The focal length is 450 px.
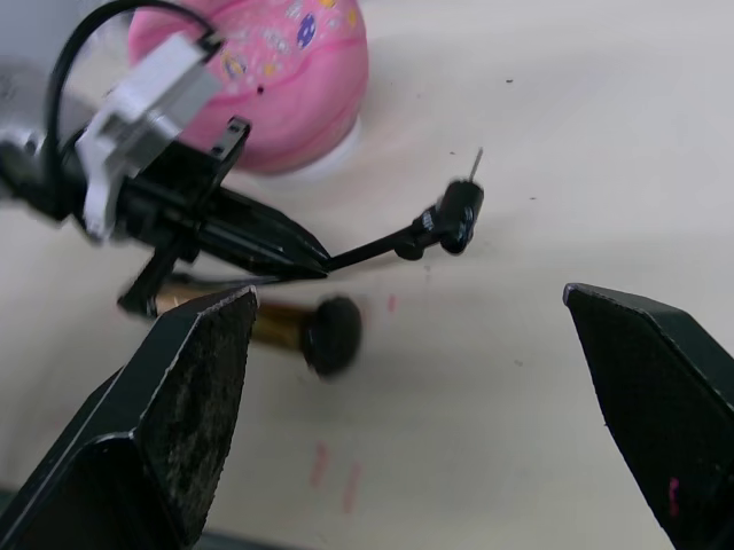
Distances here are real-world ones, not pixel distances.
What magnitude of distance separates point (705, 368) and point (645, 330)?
1.2 cm

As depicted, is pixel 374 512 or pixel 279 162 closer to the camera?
pixel 374 512

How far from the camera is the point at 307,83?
1.006ft

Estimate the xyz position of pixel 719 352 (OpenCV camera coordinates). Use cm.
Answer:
(5.3, 1.2, 6.5)

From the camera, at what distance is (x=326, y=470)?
0.722ft

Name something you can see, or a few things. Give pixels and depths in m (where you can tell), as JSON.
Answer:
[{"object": "needle", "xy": [476, 162]}, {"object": "small black fitting", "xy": [454, 218], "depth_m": 0.189}]

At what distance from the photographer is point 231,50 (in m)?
0.32

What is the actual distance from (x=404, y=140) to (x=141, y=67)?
215 mm

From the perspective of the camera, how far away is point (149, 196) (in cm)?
19.8

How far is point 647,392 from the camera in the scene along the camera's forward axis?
0.238 feet

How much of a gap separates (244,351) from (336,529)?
149 millimetres

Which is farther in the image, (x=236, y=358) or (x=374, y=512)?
(x=374, y=512)

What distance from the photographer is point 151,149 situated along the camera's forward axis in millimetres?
177

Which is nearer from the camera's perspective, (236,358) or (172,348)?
(172,348)

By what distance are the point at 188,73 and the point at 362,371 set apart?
0.17 m

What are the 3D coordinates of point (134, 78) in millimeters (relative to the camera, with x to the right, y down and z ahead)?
(-87, -72, 166)

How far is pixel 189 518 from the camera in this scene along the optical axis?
65mm

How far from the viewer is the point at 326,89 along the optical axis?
1.011 ft
